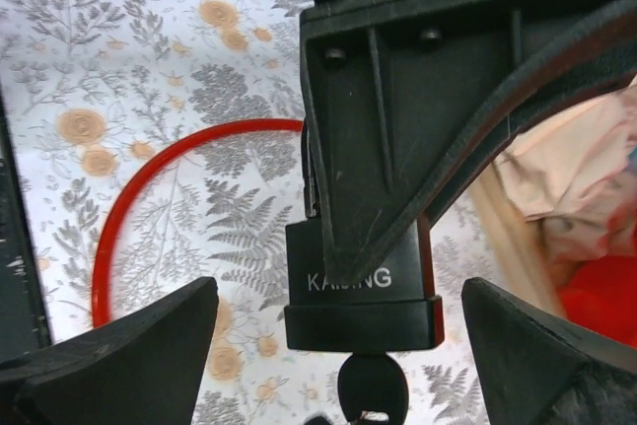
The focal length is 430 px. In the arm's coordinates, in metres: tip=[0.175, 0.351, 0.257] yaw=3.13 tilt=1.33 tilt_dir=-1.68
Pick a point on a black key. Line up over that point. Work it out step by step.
Black key: pixel (371, 375)
Spot straight below the gripper: (340, 287)
Offset right in the image ≈ 0.014 m
Offset up in the image ≈ -0.028 m
Image right, in the arm's axes = (cos(yaw), sin(yaw)) = (cos(3.13), sin(3.13)) = (-1.000, 0.012)
Image up, in the arm's axes = (-sin(yaw), cos(yaw)) = (-0.012, -1.000)
Move = offset right × image right + offset up × image up = 0.014 × (-1.000, 0.012) + (-0.028) × (-0.012, -1.000) = (-0.014, 0.028) m
Target = tip + move = (0.175, 0.351) + (-0.014, 0.028) = (0.161, 0.379) m
Distance to move = √((-0.014)² + 0.028²) = 0.031 m
Lined up before the move (within 0.02 m)? 0.031 ≥ 0.02, so no
